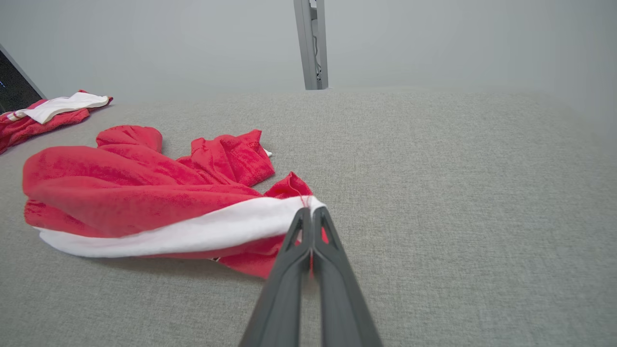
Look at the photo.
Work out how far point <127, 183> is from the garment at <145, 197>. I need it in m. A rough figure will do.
0.06 m
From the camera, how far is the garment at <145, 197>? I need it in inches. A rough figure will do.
6 in
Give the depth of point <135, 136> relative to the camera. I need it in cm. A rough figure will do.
26 cm
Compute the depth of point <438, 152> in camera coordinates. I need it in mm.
239 mm
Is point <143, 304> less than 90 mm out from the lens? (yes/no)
no
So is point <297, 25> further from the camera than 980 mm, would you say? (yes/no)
no
